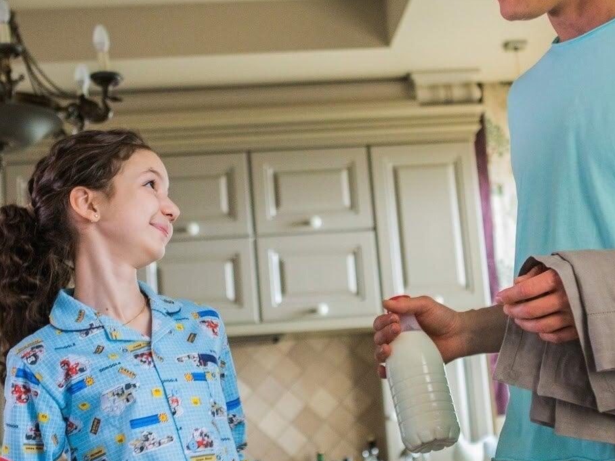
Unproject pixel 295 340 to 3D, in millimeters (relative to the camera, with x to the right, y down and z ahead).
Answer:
(-48, 443, 4495)

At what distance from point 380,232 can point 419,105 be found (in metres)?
0.53

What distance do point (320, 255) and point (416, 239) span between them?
38cm

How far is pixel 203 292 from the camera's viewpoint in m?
4.20

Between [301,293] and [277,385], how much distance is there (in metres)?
0.48

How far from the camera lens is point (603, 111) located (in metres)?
1.08

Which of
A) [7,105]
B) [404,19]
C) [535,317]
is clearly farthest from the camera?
[404,19]

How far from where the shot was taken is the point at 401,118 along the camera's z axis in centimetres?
437

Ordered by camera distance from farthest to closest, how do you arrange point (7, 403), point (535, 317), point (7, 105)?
point (7, 105) → point (7, 403) → point (535, 317)

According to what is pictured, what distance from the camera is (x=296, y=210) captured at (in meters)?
4.29

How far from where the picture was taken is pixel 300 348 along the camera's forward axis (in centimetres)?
453

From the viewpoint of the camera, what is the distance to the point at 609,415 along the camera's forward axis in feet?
3.26

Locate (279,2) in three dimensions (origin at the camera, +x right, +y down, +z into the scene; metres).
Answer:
(-0.11, -0.86, 4.19)

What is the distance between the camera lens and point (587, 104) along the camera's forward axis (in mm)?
1091

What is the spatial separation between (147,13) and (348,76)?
2.78 ft

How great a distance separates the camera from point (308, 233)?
4263mm

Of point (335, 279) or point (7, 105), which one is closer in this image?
point (7, 105)

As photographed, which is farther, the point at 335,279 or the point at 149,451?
the point at 335,279

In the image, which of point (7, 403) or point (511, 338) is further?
point (7, 403)

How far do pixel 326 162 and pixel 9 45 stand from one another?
2.04 m

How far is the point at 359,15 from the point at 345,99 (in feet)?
1.45

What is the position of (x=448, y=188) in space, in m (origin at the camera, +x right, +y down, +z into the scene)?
(0.55, -0.16, 4.38)

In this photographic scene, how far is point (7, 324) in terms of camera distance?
149cm
